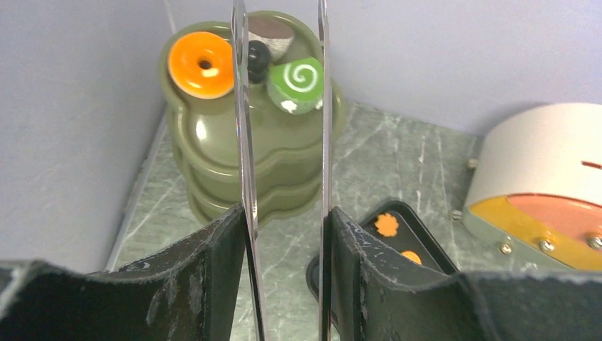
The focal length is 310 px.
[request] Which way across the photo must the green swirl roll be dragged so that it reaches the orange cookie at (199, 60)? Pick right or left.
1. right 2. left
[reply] 2.
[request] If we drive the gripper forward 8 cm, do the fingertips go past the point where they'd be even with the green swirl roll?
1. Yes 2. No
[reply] 2.
